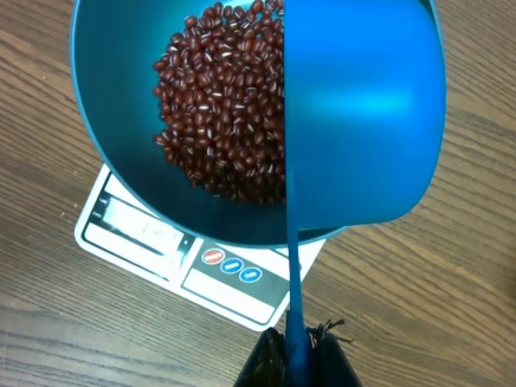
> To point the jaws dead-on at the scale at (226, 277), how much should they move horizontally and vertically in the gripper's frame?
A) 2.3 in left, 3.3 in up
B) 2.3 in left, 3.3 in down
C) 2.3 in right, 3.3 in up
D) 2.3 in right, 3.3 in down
B)
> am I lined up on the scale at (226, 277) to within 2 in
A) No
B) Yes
A)
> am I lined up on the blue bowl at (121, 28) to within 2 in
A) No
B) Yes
A)
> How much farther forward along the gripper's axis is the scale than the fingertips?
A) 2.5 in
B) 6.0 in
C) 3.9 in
B)
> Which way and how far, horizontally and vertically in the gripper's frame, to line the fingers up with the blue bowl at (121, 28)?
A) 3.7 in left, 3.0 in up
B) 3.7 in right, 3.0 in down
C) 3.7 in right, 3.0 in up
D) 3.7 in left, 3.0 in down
A)
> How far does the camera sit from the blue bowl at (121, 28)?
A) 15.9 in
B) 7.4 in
B)
